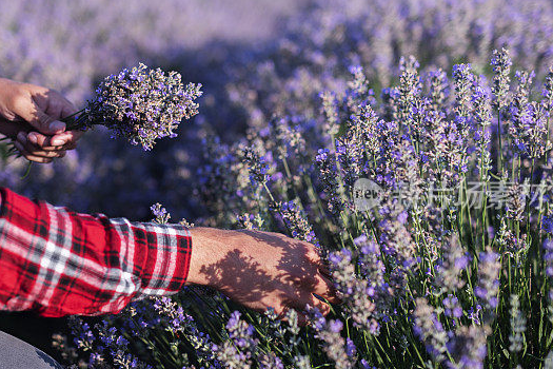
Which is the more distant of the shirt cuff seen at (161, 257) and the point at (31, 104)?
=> The point at (31, 104).
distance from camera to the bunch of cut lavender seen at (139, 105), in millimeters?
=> 881 millimeters.
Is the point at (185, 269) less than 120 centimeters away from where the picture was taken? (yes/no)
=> Yes.
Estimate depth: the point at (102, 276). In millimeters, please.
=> 796 millimeters.
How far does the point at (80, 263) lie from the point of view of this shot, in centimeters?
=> 78.6 centimeters.
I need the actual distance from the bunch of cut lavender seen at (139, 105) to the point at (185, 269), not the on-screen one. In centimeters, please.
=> 19.4 centimeters.
